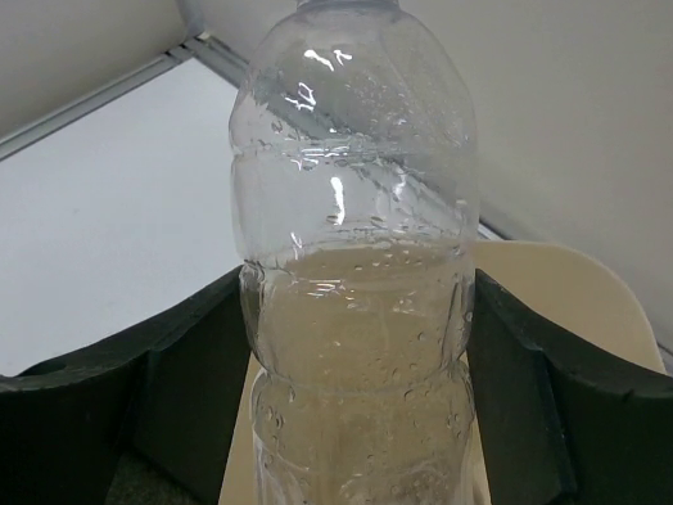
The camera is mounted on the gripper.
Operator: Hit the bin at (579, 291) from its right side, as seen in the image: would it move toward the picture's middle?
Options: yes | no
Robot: yes
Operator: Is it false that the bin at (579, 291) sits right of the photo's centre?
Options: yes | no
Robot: no
